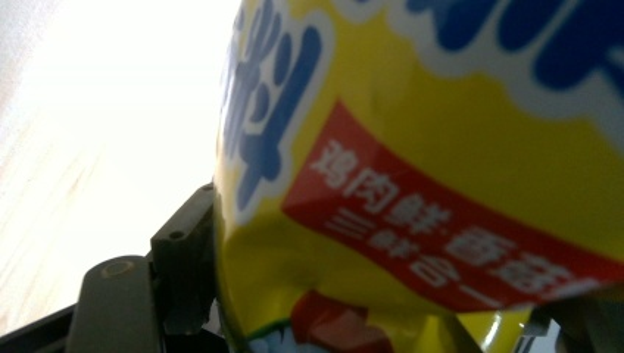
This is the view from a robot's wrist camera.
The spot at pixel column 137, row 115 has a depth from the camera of 24.2 centimetres.
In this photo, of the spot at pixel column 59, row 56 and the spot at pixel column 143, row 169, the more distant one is the spot at pixel column 143, row 169.
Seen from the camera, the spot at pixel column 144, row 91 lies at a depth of 23.6 centimetres.
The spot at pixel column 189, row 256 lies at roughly 7.7 centimetres from the camera.
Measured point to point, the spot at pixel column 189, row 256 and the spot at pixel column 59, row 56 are 14.8 centimetres apart.
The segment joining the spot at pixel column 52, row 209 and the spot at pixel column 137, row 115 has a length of 8.5 centimetres.
